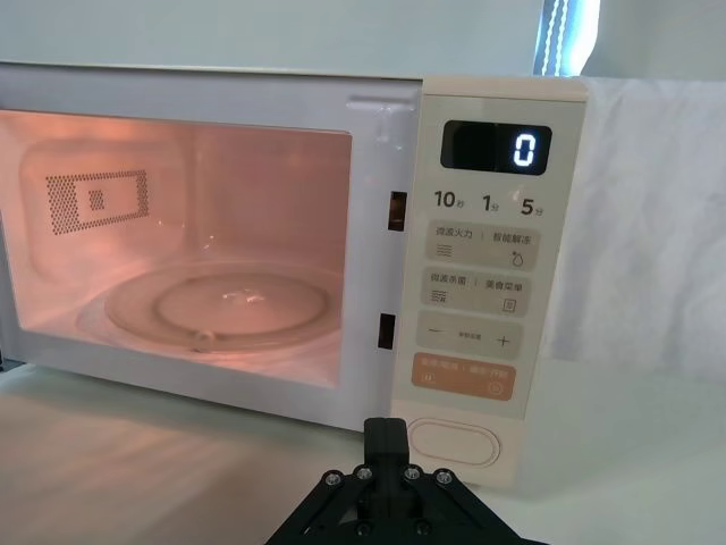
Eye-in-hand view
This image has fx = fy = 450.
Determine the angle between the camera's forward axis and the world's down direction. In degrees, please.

73°

